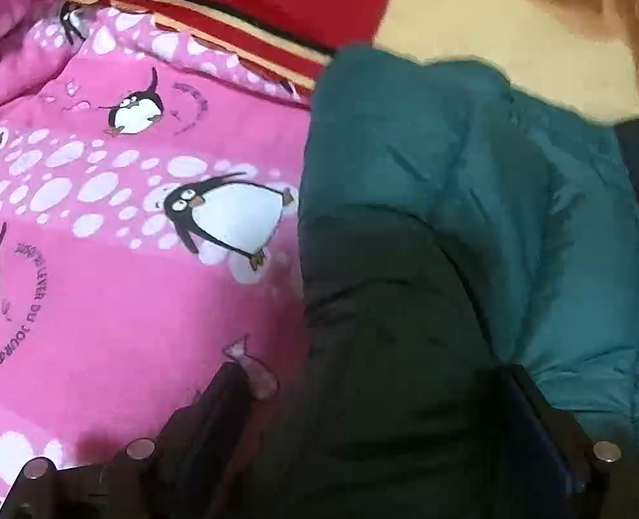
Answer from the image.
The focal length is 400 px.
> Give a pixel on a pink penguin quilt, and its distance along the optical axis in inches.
(55, 254), 5.3 inches
